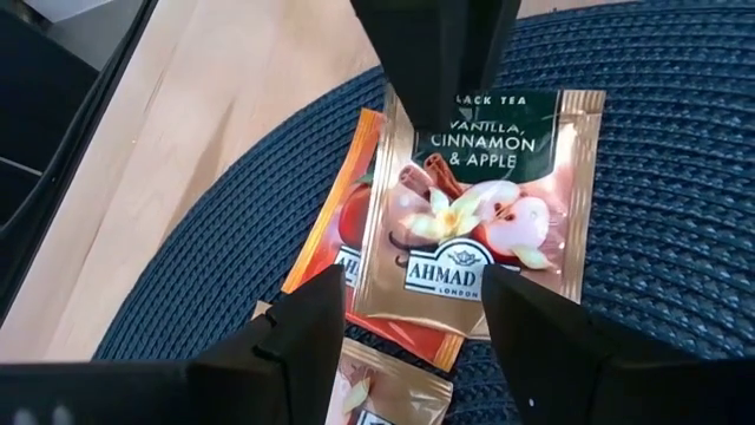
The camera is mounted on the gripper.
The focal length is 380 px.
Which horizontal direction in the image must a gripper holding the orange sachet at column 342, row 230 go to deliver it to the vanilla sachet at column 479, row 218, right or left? Right
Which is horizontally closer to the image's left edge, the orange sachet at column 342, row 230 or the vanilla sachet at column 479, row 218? The orange sachet
